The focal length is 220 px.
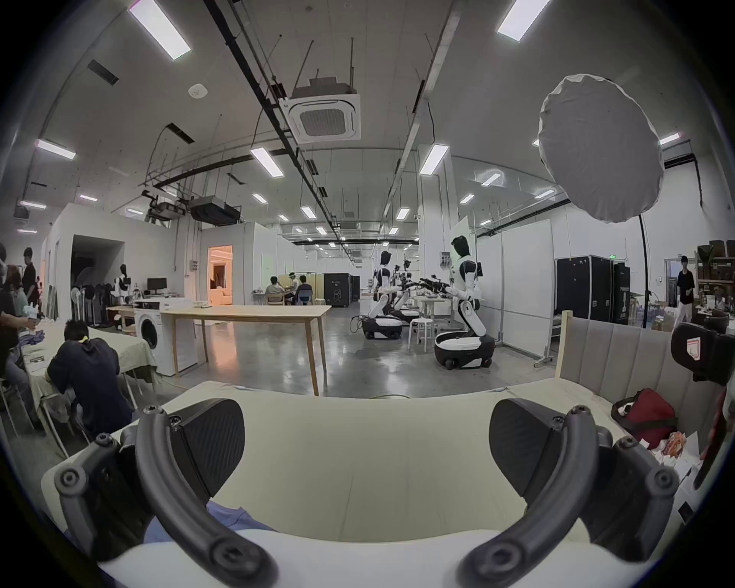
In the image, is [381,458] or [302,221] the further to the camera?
[302,221]

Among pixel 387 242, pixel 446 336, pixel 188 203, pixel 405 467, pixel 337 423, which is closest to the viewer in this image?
pixel 405 467

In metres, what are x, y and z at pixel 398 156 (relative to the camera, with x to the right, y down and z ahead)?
(0.979, -4.438, 6.033)

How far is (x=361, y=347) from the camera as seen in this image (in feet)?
11.183

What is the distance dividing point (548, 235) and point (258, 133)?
20.822 feet

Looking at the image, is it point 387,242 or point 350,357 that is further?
point 387,242

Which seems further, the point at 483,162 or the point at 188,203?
the point at 483,162

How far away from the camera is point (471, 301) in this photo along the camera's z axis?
239.2 centimetres

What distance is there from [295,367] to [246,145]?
593.4 centimetres

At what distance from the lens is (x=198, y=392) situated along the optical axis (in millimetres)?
799

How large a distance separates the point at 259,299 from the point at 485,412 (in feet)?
23.242

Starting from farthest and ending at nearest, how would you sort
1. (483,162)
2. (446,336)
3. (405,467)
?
(483,162)
(446,336)
(405,467)

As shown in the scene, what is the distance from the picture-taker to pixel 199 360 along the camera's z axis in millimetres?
2329

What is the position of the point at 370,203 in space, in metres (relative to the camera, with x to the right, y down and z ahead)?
(0.126, -3.881, 8.691)

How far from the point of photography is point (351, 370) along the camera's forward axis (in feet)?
8.095

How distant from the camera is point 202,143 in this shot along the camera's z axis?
3.927 meters

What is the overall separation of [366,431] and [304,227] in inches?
347.26

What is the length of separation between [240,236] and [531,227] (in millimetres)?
7517

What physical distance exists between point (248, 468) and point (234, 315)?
1.486m

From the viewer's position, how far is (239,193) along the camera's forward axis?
23.337 ft

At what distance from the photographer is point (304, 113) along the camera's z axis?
215.9cm

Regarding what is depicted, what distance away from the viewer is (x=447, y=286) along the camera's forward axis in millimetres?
2225

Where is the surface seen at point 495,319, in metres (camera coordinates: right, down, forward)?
(2.101, 0.401, 3.175)
